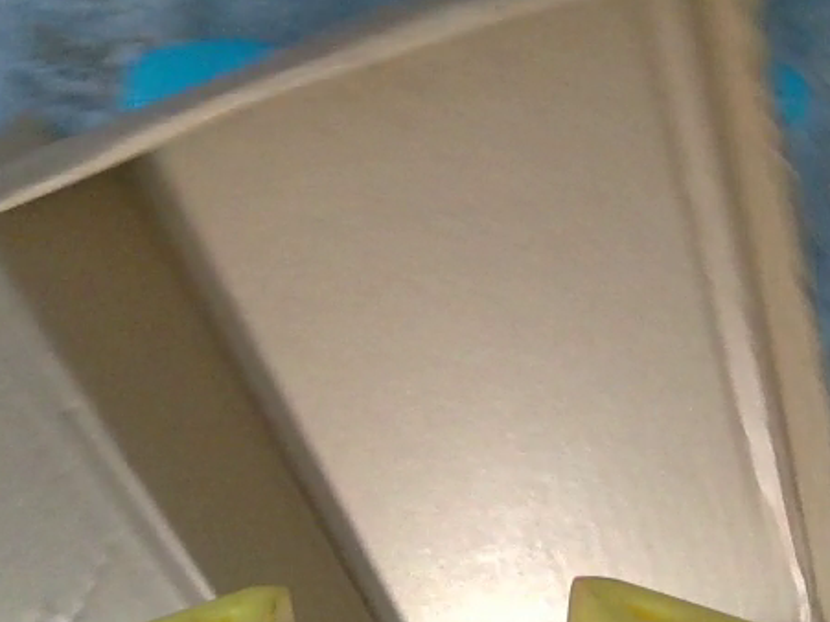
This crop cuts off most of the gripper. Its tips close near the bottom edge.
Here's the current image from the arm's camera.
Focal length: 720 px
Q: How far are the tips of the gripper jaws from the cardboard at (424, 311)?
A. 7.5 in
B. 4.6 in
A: B
